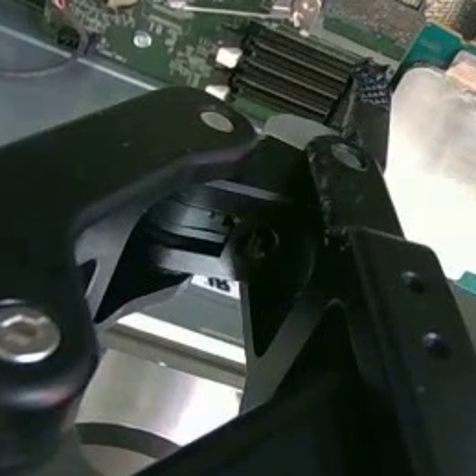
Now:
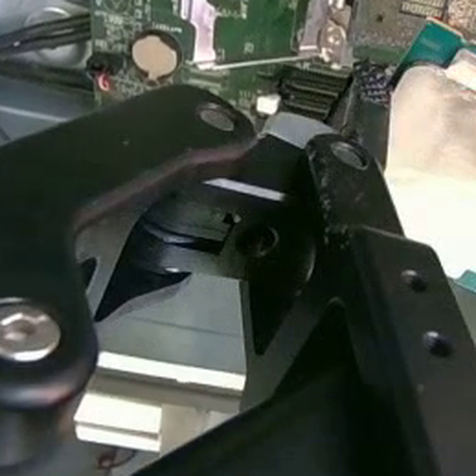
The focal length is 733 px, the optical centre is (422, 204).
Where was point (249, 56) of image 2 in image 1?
[217, 3]
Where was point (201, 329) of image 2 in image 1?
hidden
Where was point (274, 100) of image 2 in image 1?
[235, 54]
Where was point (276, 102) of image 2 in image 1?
[237, 56]
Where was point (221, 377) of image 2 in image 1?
[143, 320]
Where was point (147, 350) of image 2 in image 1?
hidden
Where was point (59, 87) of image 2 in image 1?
out of view
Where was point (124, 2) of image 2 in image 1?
out of view
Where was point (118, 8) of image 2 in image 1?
out of view
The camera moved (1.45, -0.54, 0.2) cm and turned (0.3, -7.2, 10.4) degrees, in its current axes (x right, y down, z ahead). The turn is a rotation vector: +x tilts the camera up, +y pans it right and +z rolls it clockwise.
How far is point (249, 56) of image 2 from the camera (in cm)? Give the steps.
Match in image 1: (217, 3)
Lens distortion: small
Corrected for the turn = (217, 3) rotated by (-0.3, 7.2, -10.4) degrees = (282, 44)
Disparity in x = 282 - 249 = 33 px
Pixels from centre = 282 - 422 = -140 px
Depth = (focal length * move right - pixels from centre * move ahead) / disparity = (733 * 1.45 - (-140) * 0.2) / 33 = (1062.85 - (-28)) / 33 = 1090.85 / 33 = 33.1 cm
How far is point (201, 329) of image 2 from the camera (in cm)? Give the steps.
Match in image 1: hidden, so can't triangulate
Depth by eye ≈ 25.3 cm
